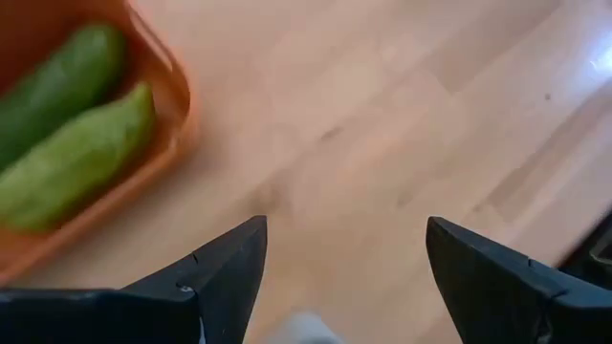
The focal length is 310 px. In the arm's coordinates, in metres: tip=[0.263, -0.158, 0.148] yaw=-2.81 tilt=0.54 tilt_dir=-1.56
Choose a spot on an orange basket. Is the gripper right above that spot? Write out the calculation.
Orange basket: pixel (39, 22)
Where the gripper would land: (286, 226)
Gap right in the image: about -0.190 m
Gap up in the image: about 0.151 m
Image right, in the arm's axes = (cos(yaw), sin(yaw)) = (cos(-2.81), sin(-2.81)) = (-0.946, -0.326)
Image up, in the arm's axes = (-sin(yaw), cos(yaw)) = (0.326, -0.946)
Move = gap right * image right + gap up * image up = -0.190 * (-0.946, -0.326) + 0.151 * (0.326, -0.946) = (0.229, -0.081) m
Goal = tip + move = (0.263, -0.158) + (0.229, -0.081) = (0.492, -0.239) m
Distance to move = sqrt(0.229^2 + (-0.081)^2) = 0.243 m
Lined up (within 0.02 m)? 0.243 >= 0.02, so no
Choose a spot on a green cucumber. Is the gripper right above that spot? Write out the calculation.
Green cucumber: pixel (69, 166)
Where the gripper would land: (286, 226)
Gap right in the image: about -0.150 m
Gap up in the image: about 0.039 m
Image right, in the arm's axes = (cos(yaw), sin(yaw)) = (cos(-2.81), sin(-2.81)) = (-0.946, -0.326)
Image up, in the arm's axes = (-sin(yaw), cos(yaw)) = (0.326, -0.946)
Move = gap right * image right + gap up * image up = -0.150 * (-0.946, -0.326) + 0.039 * (0.326, -0.946) = (0.155, 0.012) m
Goal = tip + move = (0.263, -0.158) + (0.155, 0.012) = (0.418, -0.146) m
Distance to move = sqrt(0.155^2 + 0.012^2) = 0.155 m
Lined up (within 0.02 m)? 0.155 >= 0.02, so no
